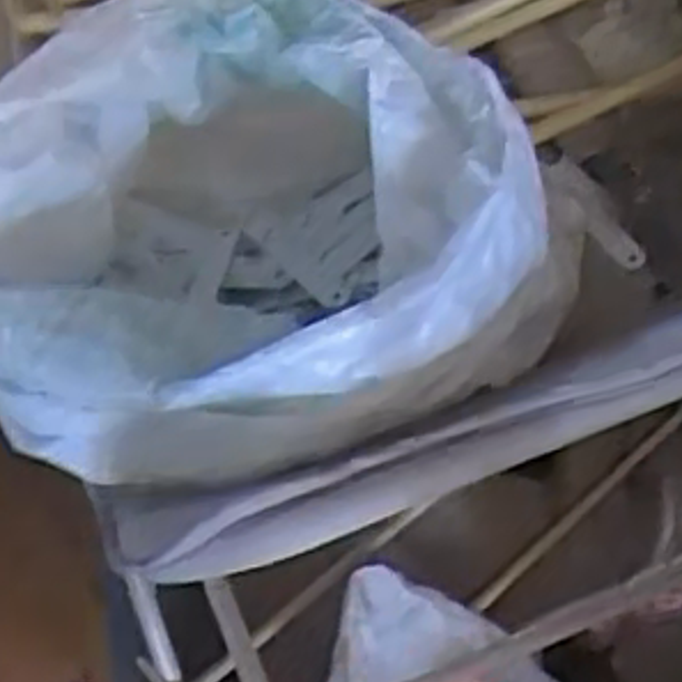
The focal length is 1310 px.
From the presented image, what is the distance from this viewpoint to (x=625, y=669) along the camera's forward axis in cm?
135.2

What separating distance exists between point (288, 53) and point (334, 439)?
193 millimetres

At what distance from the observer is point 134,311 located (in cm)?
65.6

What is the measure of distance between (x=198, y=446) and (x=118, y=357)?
60 millimetres

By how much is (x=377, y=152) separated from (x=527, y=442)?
159 mm

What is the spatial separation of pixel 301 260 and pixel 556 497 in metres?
0.714

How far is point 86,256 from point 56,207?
1.25 inches

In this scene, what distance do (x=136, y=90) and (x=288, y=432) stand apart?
0.680 ft

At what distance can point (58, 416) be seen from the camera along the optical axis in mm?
658

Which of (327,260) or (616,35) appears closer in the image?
(327,260)

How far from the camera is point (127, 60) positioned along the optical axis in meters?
0.688

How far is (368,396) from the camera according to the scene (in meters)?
0.619

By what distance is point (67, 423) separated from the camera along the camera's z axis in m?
0.657

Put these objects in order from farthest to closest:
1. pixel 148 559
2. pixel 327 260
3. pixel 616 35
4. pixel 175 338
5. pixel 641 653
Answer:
pixel 641 653 > pixel 616 35 > pixel 327 260 > pixel 175 338 > pixel 148 559

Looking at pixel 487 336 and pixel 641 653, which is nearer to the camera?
pixel 487 336

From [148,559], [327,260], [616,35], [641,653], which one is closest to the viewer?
[148,559]

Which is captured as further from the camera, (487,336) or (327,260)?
(327,260)

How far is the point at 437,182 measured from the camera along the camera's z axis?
61.9 cm

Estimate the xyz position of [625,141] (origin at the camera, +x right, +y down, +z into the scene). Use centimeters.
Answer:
(20.0, -14.0, 90.2)

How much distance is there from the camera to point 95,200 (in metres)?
0.710

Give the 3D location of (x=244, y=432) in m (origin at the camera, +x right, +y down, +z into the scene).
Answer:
(-0.046, 0.044, 0.638)

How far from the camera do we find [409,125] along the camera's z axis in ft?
2.036

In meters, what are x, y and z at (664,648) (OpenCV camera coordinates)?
(0.336, 0.318, 1.356)
